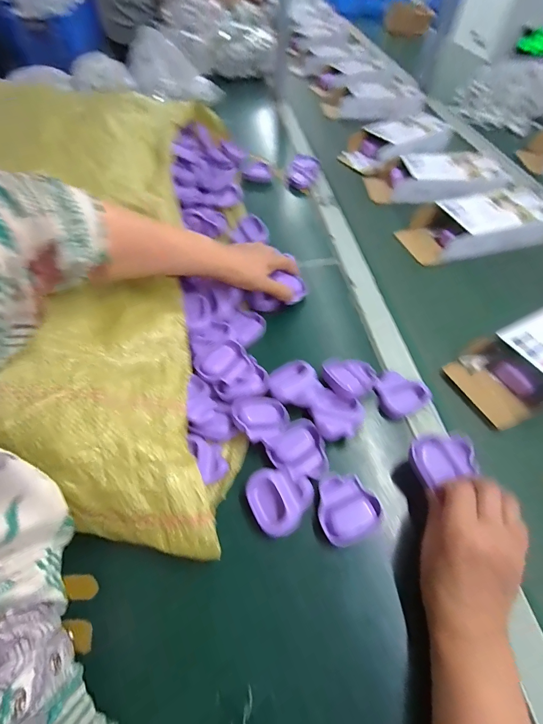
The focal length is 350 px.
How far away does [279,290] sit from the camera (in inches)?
18.82

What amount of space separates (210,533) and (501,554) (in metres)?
0.235

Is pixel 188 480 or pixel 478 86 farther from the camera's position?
pixel 478 86

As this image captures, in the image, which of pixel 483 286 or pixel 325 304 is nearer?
pixel 325 304

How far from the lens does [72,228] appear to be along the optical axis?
0.306 meters

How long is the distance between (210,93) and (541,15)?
6.187 feet

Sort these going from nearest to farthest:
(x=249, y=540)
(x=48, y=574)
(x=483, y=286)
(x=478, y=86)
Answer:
(x=48, y=574) < (x=249, y=540) < (x=483, y=286) < (x=478, y=86)

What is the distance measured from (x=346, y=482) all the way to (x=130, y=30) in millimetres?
1725

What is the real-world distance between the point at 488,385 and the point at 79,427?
0.463m

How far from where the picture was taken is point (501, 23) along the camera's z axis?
68.98 inches

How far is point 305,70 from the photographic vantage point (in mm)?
1085

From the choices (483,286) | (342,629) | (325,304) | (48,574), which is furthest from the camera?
(483,286)

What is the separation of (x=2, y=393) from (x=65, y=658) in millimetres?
209

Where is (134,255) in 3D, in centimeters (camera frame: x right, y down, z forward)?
(-14.0, -11.0, 35.5)

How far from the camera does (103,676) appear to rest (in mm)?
287

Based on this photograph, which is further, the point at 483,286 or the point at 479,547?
the point at 483,286

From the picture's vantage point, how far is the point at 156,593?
32.3 centimetres

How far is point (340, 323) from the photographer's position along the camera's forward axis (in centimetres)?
61.7

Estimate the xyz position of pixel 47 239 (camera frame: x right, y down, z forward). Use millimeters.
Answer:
(-190, -104, 294)

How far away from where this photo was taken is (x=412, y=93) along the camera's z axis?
84.6 centimetres

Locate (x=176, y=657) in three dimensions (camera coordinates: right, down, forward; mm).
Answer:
(-82, 255, 298)

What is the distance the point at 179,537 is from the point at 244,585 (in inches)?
3.27

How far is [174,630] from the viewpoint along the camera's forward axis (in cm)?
30.9
